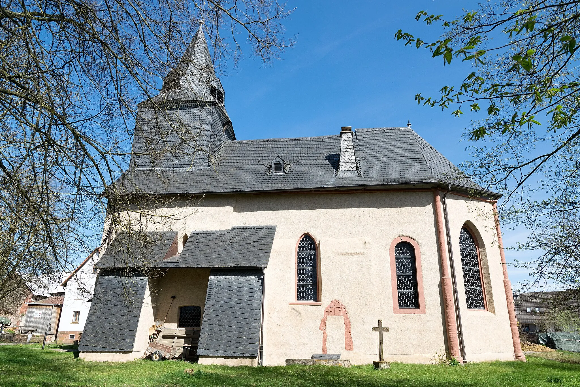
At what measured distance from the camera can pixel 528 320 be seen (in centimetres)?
4103

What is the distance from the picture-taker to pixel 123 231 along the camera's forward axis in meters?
5.95

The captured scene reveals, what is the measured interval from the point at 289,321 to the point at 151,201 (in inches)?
296

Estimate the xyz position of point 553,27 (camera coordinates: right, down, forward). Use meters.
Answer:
(3.09, -1.95, 4.53)

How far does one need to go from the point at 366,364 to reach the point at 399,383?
3516mm

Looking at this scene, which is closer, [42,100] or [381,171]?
[42,100]

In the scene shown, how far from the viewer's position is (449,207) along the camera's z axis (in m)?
13.5

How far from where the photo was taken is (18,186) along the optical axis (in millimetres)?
4824

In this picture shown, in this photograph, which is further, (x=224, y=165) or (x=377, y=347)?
(x=224, y=165)

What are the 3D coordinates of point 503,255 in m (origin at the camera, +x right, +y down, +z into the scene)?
(7.67, 2.22, 13.90)

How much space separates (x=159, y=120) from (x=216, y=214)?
8571 mm

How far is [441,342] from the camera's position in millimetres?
11898

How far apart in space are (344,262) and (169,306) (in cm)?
621

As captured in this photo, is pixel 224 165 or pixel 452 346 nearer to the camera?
pixel 452 346

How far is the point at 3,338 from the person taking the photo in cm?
2381

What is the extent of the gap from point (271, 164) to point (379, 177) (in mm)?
4354

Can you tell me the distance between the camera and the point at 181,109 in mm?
17812

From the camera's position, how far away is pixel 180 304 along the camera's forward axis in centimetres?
1340

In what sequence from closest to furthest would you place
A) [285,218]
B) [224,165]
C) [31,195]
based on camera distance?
[31,195] → [285,218] → [224,165]

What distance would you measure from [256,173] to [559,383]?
11285 mm

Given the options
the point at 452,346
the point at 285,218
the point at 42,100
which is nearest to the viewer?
the point at 42,100

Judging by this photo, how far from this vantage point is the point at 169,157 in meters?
15.5

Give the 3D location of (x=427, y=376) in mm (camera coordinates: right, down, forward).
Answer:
(3372, 4476, 9469)
